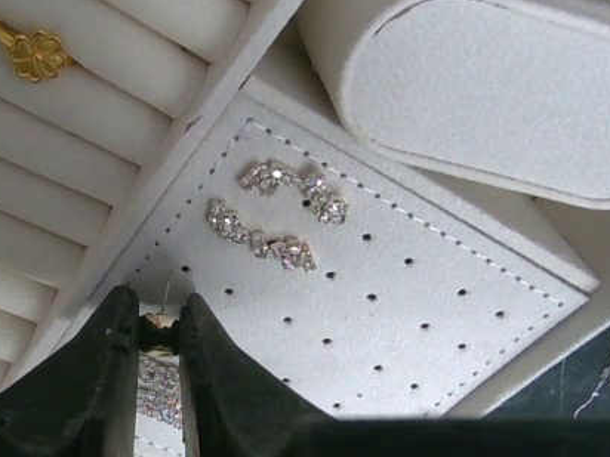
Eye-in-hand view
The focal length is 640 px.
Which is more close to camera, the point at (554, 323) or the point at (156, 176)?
the point at (156, 176)
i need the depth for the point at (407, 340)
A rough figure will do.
about 16 centimeters
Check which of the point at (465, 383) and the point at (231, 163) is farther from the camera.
the point at (465, 383)
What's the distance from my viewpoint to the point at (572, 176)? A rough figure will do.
about 13 centimeters
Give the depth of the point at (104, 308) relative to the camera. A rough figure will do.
about 12 centimeters
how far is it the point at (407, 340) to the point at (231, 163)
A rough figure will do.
about 7 centimeters
